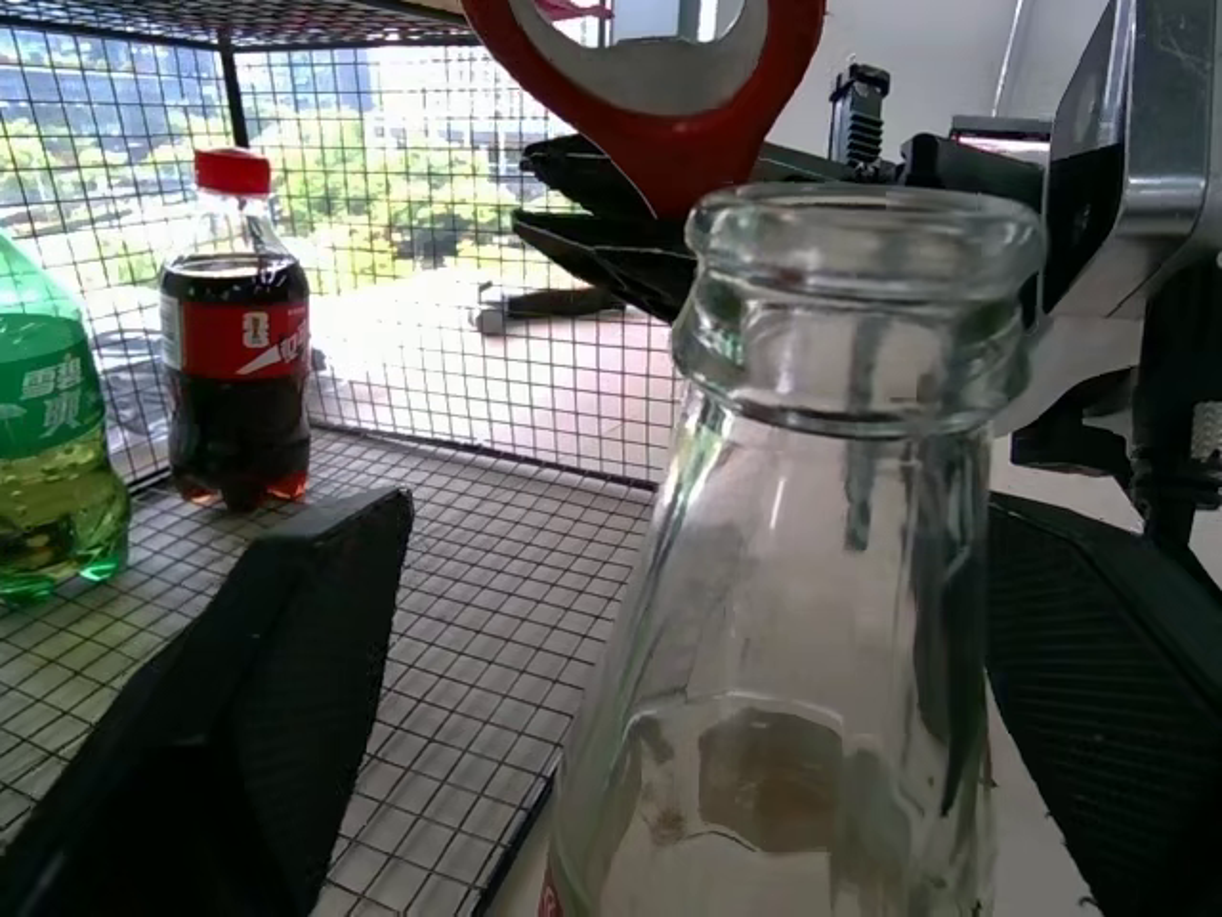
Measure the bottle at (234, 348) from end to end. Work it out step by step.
Real size ≈ 15.7 cm
Endpoints: (234, 149), (234, 509)
Size in pixels = 509 − 149 = 360 px
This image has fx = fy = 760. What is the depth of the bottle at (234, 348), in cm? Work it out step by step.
Distance from the camera = focal length × real size ÷ size in pixels = 760 × 15.7 ÷ 360 = 33.1 cm
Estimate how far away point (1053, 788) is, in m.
0.075
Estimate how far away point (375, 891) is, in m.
0.185
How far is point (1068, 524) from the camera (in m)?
0.079
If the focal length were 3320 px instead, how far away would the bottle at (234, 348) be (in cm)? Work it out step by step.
Distance from the camera = focal length × real size ÷ size in pixels = 3320 × 15.7 ÷ 360 = 144.8 cm
